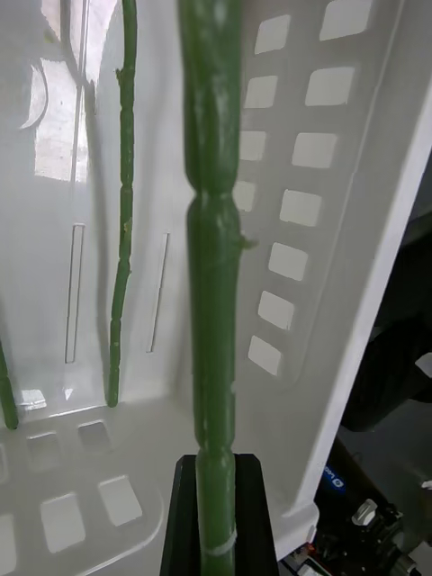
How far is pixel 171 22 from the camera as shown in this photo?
155 mm

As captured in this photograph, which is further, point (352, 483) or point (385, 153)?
point (352, 483)

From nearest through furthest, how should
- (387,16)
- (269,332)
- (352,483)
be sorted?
(387,16) < (269,332) < (352,483)

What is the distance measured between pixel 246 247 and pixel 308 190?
40mm

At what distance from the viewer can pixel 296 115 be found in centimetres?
15.9

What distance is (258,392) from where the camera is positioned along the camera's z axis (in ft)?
0.605

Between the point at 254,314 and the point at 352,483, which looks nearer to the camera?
the point at 254,314

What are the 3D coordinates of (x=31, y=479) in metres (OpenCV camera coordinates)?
(-0.087, 0.092, 0.169)

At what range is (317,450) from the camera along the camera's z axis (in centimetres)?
16.5

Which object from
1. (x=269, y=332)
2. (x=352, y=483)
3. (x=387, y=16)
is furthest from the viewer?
(x=352, y=483)

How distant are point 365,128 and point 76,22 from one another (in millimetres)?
121

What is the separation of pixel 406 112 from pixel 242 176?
0.080 meters

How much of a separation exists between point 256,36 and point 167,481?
0.225 m

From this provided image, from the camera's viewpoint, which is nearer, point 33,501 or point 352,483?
point 33,501

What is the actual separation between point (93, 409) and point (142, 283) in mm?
81

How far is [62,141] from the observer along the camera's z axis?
150 millimetres

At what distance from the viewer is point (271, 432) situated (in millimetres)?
179

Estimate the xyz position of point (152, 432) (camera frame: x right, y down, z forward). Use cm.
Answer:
(-3.4, 8.3, 20.5)

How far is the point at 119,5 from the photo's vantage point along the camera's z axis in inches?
5.63

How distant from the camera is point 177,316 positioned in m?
0.214

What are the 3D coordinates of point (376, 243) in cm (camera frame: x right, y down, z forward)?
(6.4, -1.8, 13.7)

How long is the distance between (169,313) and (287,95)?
0.424 feet

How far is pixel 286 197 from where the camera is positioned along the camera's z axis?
0.166 m
